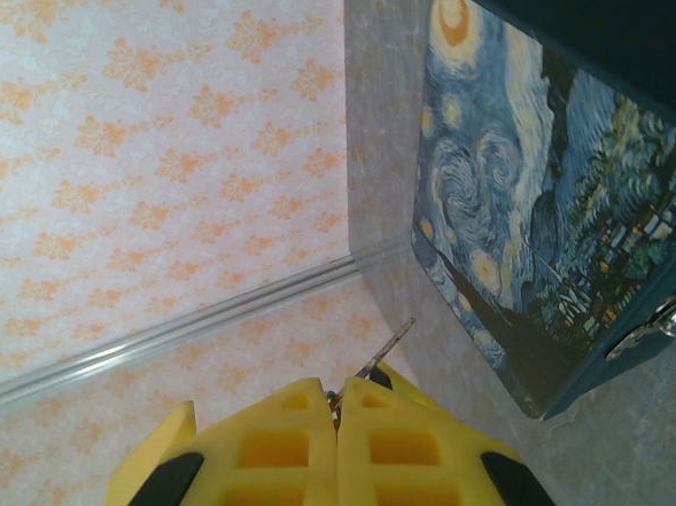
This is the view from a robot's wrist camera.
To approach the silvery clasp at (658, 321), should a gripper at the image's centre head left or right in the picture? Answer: right
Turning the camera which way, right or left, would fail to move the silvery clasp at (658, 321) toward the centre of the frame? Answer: left
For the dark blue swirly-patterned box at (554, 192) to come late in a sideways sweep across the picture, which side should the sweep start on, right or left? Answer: left
